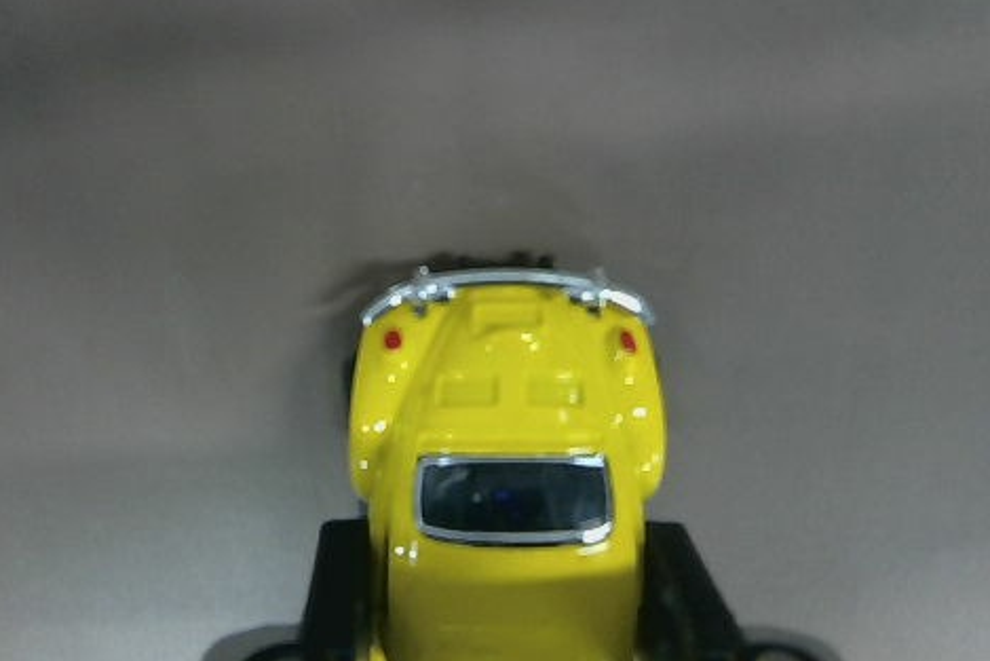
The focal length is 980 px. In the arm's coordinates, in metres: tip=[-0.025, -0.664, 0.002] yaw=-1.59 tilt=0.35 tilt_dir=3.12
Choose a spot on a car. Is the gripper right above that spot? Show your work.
Car: pixel (505, 421)
Where the gripper would land: (493, 521)
Gap right in the picture ≈ -0.001 m
Gap up in the picture ≈ 0.039 m
Picture right, in the arm's axes = (cos(yaw), sin(yaw)) = (cos(-1.59), sin(-1.59)) = (-0.019, -1.000)
Picture up, in the arm's axes = (-sin(yaw), cos(yaw)) = (1.000, -0.019)
Move = gap right · picture right + gap up · picture up = -0.001 · (-0.019, -1.000) + 0.039 · (1.000, -0.019) = (0.039, 0.000) m
New position = tip + move = (-0.025, -0.664) + (0.039, 0.000) = (0.014, -0.664) m
Distance to move = √(0.039² + 0.000²) = 0.039 m
Lined up (within 0.02 m)? 0.039 ≥ 0.02, so no
